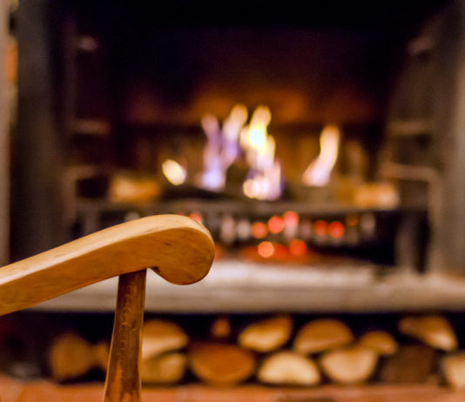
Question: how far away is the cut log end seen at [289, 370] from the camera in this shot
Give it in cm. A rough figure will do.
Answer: approximately 125 cm

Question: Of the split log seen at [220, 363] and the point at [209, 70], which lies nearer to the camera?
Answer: the split log seen at [220, 363]

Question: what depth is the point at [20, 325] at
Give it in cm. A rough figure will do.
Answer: approximately 125 cm

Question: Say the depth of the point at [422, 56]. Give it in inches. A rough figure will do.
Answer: approximately 53 in

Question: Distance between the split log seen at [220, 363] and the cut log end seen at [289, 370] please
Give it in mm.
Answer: approximately 123 mm

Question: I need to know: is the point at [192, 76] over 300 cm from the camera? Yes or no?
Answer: no

